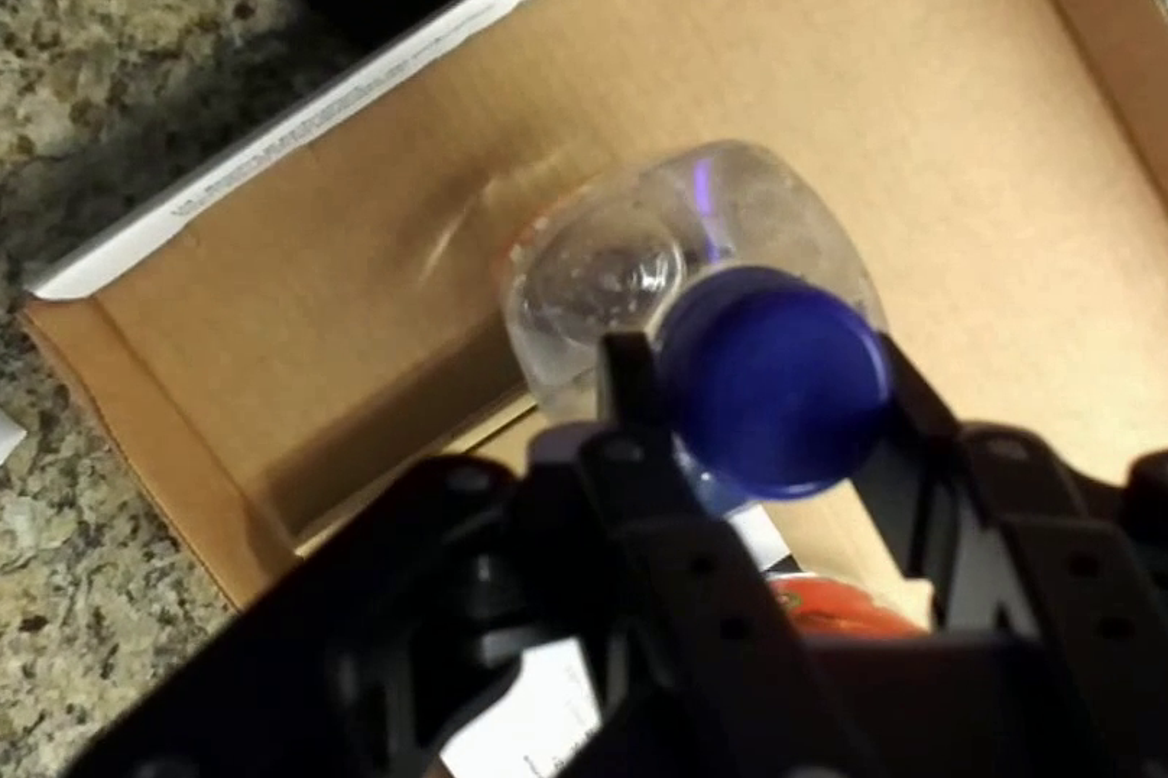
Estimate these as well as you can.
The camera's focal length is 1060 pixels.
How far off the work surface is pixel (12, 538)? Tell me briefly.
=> It's 0.0 cm up.
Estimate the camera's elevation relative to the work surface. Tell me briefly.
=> The camera is at 34.4 cm.
